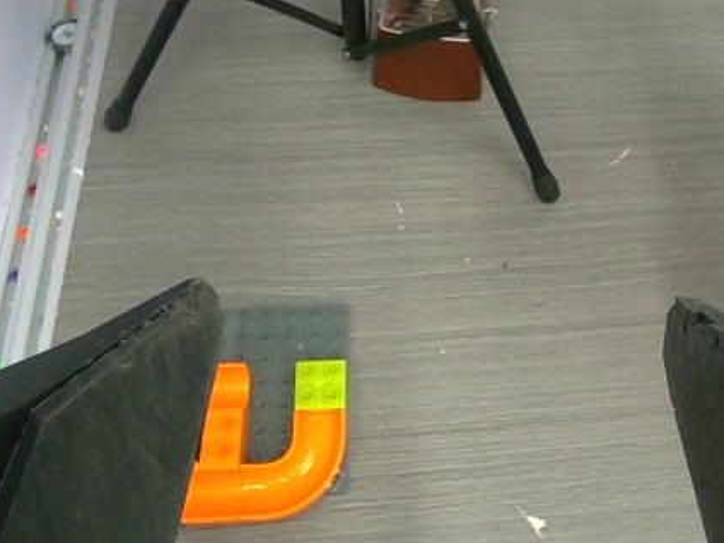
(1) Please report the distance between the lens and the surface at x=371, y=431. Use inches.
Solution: around 19.8 inches
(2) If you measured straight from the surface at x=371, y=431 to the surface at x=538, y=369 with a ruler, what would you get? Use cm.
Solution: around 12.2 centimetres
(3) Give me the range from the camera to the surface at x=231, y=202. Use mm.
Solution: around 584 millimetres
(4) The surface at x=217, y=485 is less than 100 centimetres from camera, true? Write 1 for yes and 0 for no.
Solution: 1
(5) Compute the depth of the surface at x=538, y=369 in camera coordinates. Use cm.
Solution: around 51.2 centimetres
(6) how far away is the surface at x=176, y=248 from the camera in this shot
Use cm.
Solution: around 57.0 centimetres
